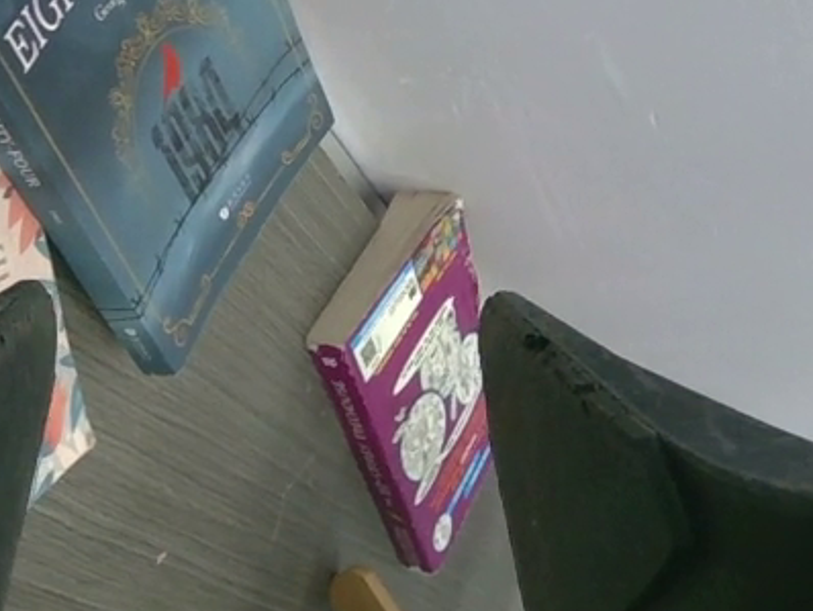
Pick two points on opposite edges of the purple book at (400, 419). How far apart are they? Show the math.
Actual span ≈ 21.6 cm
Opposite edges: (387, 212), (410, 565)
Span in pixels = sqrt((410 - 387)^2 + (565 - 212)^2) = 354 px
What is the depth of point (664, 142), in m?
0.408
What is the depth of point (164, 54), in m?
0.318
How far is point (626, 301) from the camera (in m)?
0.555
